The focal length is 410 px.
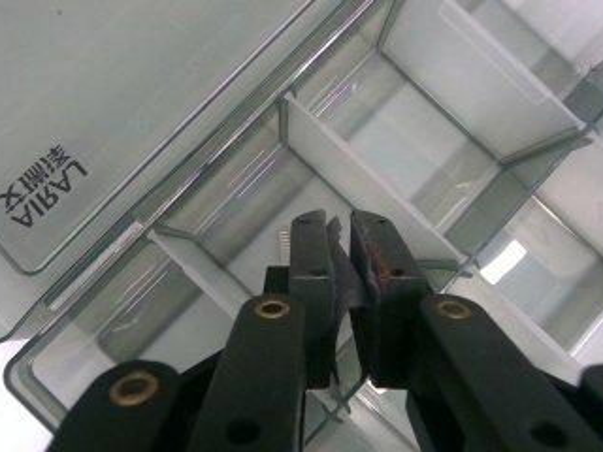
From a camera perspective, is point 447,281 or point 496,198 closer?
point 447,281

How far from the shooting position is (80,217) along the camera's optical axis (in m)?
0.12

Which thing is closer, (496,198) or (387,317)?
(387,317)

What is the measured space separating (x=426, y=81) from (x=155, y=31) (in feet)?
0.32

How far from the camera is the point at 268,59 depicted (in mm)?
146

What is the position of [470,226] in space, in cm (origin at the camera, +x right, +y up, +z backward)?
(5.7, 0.0, -13.8)

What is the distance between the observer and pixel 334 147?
108mm

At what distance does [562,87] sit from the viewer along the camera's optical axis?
0.15 metres

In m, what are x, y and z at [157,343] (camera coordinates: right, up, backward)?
(-0.048, -0.039, -0.136)

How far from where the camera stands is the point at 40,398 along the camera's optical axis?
0.324ft

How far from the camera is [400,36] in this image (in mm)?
132

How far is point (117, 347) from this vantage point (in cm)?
13.5

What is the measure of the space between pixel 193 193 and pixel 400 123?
0.08 metres

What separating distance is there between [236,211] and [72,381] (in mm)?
78

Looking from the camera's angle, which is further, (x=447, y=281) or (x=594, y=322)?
(x=594, y=322)

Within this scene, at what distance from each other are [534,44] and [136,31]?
14.6 cm

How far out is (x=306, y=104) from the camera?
144 mm

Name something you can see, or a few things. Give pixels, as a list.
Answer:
- small threaded screw (281,243)
